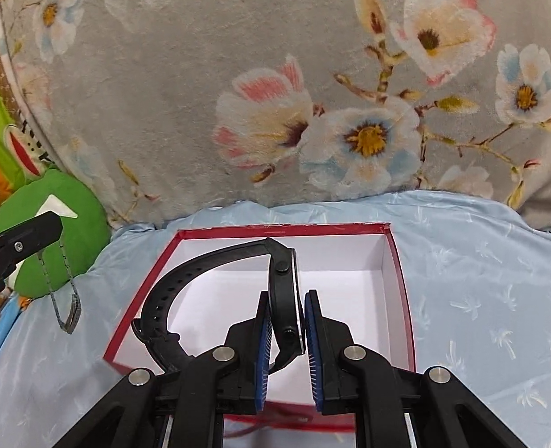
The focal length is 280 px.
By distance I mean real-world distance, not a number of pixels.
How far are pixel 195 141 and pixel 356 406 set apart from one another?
48.0 centimetres

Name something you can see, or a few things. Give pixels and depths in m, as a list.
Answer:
- black rubber-strap wristwatch [282,290]: 0.109 m
- pale blue bedsheet [488,290]: 0.323 m

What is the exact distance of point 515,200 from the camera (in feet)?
1.269

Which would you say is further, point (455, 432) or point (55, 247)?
point (55, 247)

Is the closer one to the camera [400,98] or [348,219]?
[400,98]

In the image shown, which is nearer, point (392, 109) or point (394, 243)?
point (394, 243)

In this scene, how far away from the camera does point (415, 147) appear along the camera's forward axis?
0.423 metres

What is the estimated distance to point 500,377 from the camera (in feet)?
0.702

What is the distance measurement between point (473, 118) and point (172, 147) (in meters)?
0.534

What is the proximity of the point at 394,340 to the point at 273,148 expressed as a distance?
349 millimetres

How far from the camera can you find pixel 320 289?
1.312 feet

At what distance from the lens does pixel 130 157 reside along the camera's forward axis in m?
0.499

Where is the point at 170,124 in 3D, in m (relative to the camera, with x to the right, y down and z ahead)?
(-0.187, -0.175, 0.441)

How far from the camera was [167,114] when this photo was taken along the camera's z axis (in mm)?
426

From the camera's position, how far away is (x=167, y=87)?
15.25 inches

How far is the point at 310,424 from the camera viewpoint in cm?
23.0

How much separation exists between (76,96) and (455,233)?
0.751 metres

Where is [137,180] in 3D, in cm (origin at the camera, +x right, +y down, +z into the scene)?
(-29.7, -9.5, 54.1)
